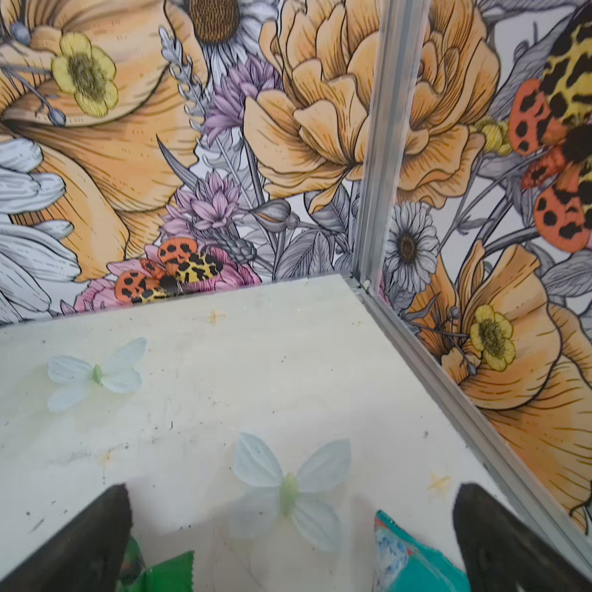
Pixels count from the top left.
**Question:** How much reach is still needed along the approach axis to get level with the teal packet at (424, 569)?
**Answer:** About 4.7 cm.

**Question:** vertical distance from gripper axis to the teal packet at (424, 569) (tool frame)?
**Answer:** 12.3 cm down.

**Question:** In which direction and by how much should the end effector translate sideways to align with the teal packet at (424, 569)?
**Answer:** 7.5 cm to the right.

